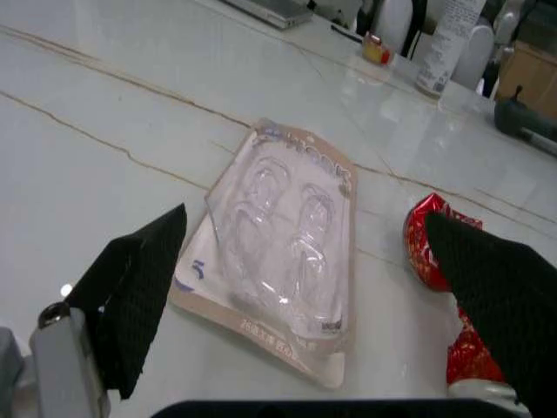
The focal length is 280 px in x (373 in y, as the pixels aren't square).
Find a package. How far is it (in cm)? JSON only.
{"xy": [284, 249], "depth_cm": 19.8}
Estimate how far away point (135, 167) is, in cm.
21.6
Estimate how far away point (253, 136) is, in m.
0.282
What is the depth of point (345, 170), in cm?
28.7
